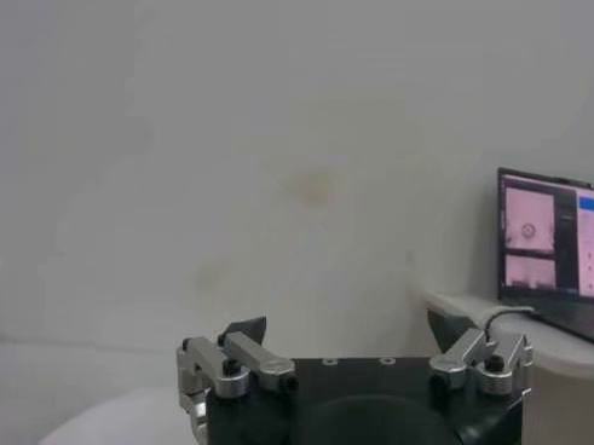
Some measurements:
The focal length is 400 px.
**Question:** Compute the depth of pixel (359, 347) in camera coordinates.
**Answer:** Maybe 751mm.

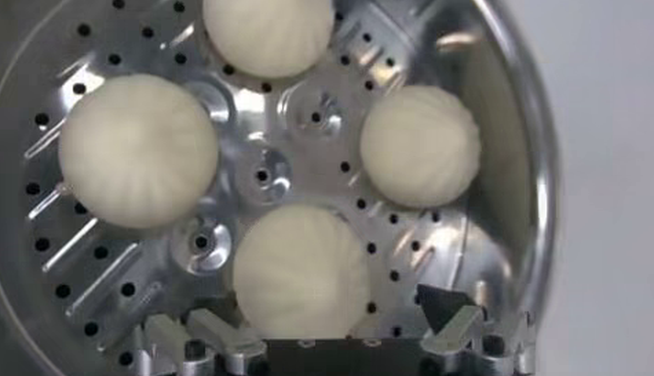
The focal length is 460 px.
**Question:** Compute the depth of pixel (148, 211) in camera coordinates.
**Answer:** Maybe 220mm.

